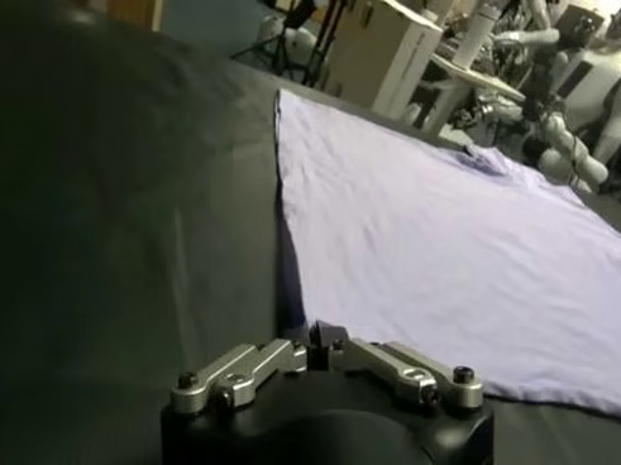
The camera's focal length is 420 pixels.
Of point column 420, row 186 and point column 472, row 397, the one in front from the camera's view is point column 472, row 397.
The distance from the camera to point column 96, row 228 is 24.6 cm.
Point column 400, row 206 lies at a distance from point column 420, row 186 of about 7.5 cm.
The camera sees point column 251, row 37 at a depth of 392.4 cm.
In the real scene, point column 472, row 397 and point column 96, row 228 are separated by 22.0 cm, point to point.
Along the camera's viewing axis, point column 438, row 204 is 46.1 cm out.
As for point column 400, row 206 and point column 119, row 115, the farther away is point column 400, row 206.
The 3D distance between point column 251, row 37 and point column 438, row 204 comes to 397.8 cm.
